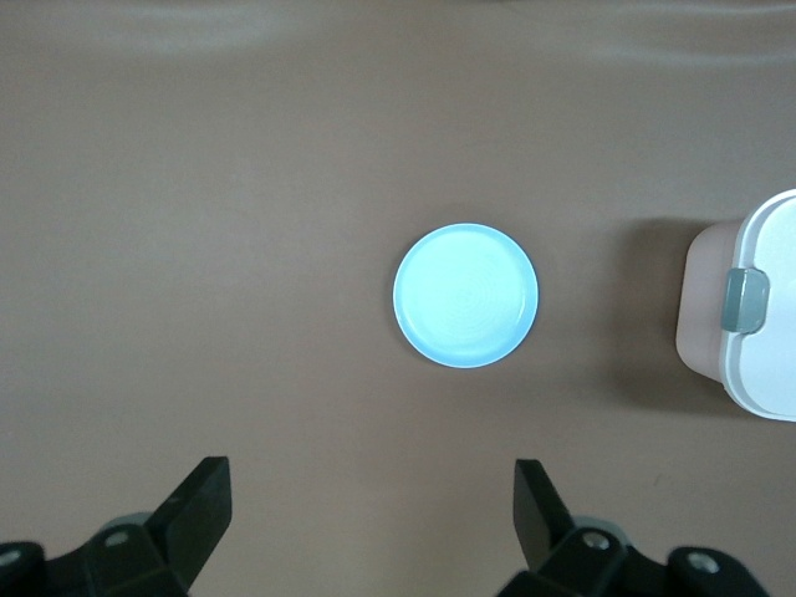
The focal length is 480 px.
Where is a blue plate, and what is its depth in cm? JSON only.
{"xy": [467, 294], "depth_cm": 63.4}
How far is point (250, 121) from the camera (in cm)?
62.4
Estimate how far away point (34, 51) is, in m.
0.618
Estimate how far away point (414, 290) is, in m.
0.633
